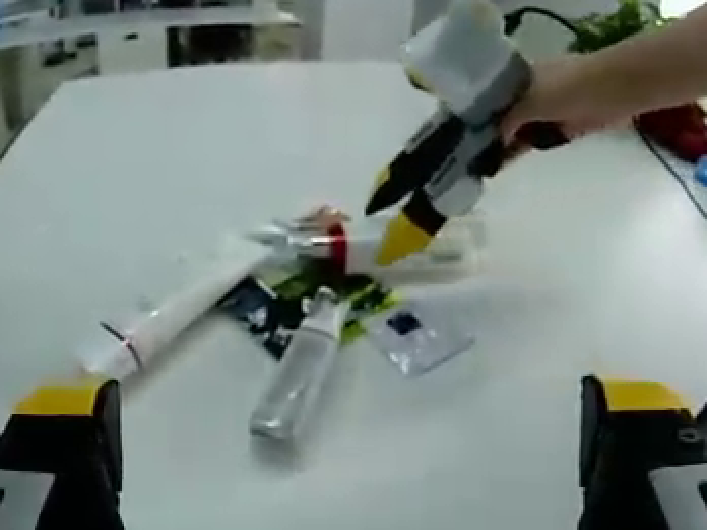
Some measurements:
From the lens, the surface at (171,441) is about 0.228m away.
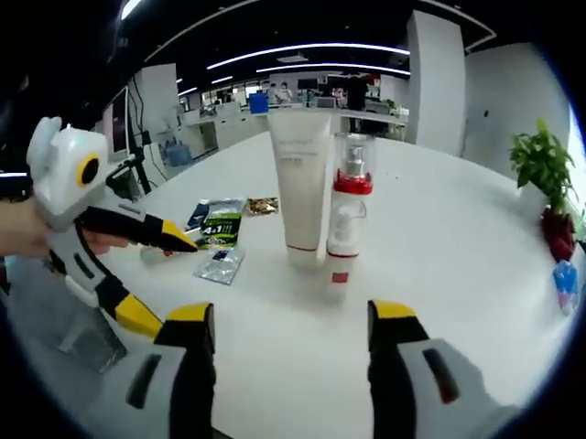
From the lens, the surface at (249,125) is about 2.464m away.
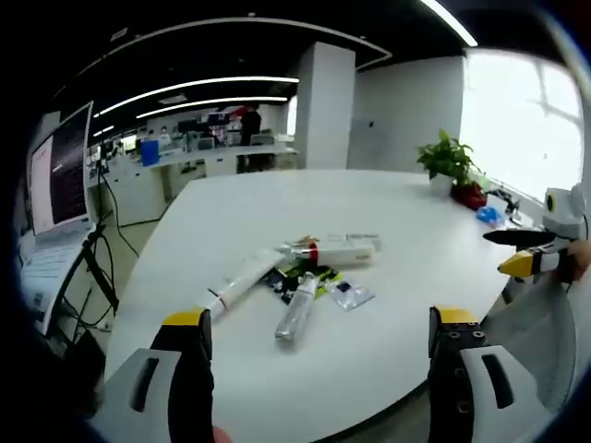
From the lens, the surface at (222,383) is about 0.155m away.
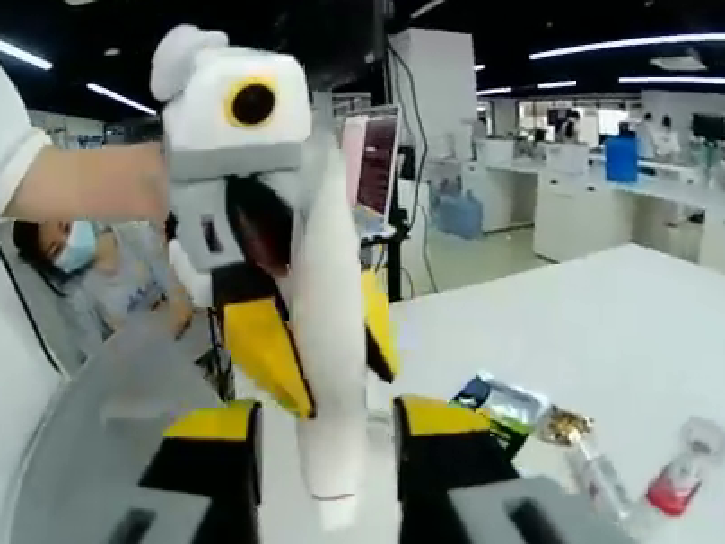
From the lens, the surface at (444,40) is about 4.239m away.
